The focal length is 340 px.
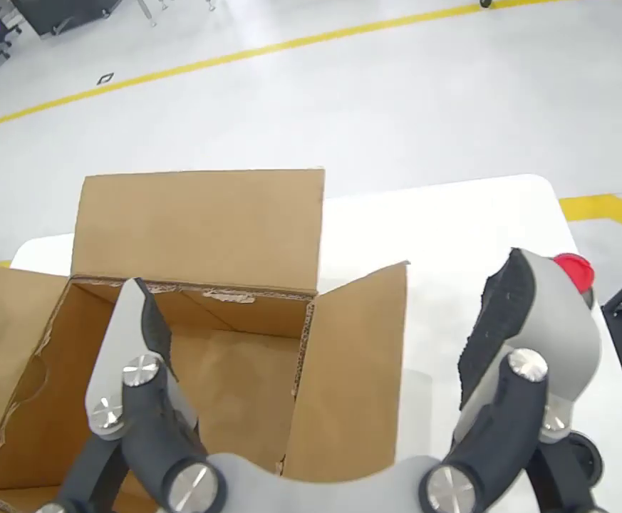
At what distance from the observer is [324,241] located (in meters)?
0.540

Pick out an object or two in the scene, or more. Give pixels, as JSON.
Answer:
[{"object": "red-capped spray can", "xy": [572, 269]}]

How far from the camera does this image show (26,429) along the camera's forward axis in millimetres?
353

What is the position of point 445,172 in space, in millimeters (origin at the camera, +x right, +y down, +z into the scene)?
(547, -353, 1368)

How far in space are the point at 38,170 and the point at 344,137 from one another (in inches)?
75.95

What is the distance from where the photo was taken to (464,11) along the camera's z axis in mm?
1974

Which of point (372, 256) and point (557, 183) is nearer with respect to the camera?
point (372, 256)

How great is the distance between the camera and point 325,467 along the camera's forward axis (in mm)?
211

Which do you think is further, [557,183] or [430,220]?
[557,183]

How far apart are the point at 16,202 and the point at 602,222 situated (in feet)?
9.567

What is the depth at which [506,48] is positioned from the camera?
1.703 meters

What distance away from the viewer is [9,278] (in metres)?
0.414

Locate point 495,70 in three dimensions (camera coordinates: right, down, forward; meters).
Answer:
(0.930, -0.952, 1.623)

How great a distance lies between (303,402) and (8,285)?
39.3 cm

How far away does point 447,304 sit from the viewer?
43.5cm

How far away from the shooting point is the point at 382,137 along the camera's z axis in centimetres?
156.5

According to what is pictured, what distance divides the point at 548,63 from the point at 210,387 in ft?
6.833

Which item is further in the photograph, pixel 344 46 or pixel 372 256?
pixel 344 46
